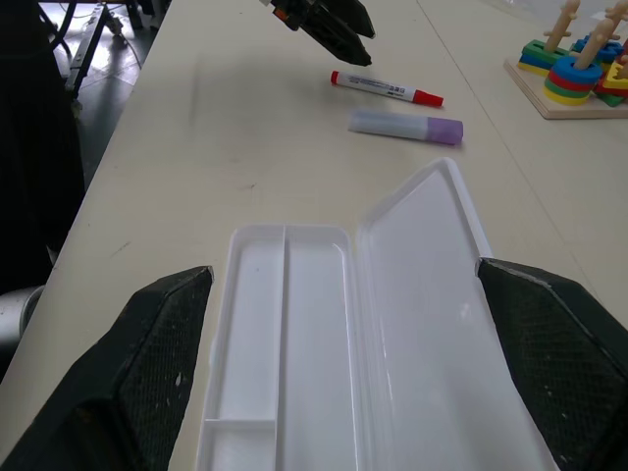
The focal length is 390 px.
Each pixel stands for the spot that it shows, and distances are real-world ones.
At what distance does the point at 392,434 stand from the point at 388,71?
42.4 centimetres

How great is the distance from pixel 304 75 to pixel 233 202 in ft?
0.744

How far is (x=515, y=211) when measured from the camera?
0.339m

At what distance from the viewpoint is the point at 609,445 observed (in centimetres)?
6.0

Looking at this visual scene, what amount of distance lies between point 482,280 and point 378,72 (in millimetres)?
438

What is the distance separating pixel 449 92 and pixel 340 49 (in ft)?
0.492

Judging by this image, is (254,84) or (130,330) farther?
(254,84)

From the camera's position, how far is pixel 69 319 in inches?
10.17

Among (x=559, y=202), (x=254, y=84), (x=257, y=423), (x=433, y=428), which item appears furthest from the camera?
(x=254, y=84)

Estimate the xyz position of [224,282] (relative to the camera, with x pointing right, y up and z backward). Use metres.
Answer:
(-0.061, -0.034, -0.276)

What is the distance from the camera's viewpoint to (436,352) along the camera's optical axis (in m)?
0.190

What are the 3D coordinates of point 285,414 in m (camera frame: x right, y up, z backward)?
(-0.014, -0.102, -0.218)

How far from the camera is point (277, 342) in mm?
246

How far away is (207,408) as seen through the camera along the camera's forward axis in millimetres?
222

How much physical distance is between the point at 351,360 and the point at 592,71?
16.68 inches

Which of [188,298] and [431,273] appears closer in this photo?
[188,298]

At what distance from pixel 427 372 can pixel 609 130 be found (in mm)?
405

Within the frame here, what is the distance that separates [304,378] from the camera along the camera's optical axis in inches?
9.10

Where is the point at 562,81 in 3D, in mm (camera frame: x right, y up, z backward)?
(281, 170, -423)

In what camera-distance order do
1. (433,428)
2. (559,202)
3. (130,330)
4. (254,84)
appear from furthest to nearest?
(254,84)
(559,202)
(433,428)
(130,330)

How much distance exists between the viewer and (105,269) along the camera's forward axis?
28.5 centimetres

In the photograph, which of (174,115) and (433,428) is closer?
(433,428)

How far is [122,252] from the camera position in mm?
295
